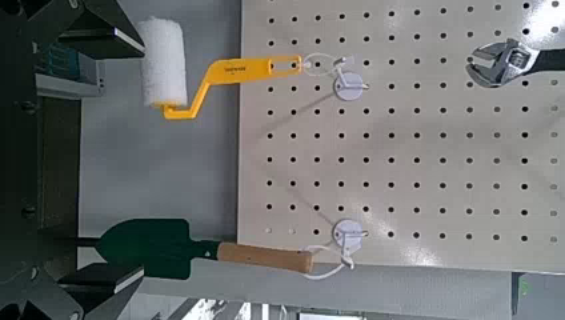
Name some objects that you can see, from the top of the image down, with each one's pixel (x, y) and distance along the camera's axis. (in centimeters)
1. yellow paint roller: [163, 66], 26.6 cm
2. white pegboard: [440, 168], 33.0 cm

